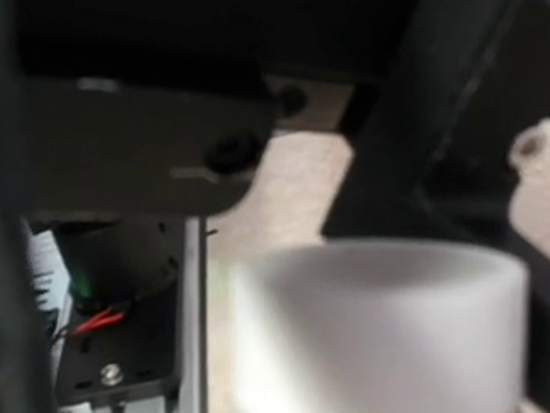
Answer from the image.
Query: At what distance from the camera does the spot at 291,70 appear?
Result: 11.2cm
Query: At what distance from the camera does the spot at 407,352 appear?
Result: 7.2cm
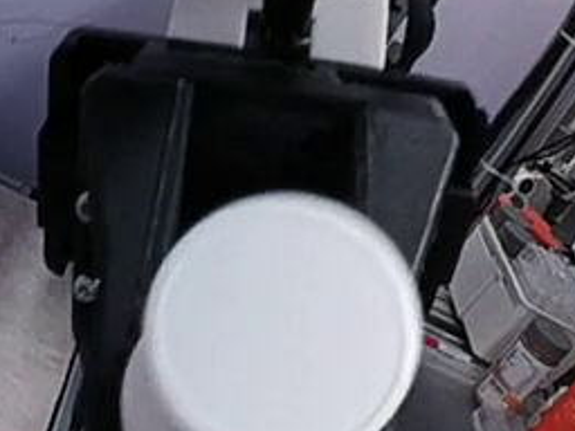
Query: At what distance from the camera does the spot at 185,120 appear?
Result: 14.8cm
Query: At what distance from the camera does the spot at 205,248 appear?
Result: 8.4cm
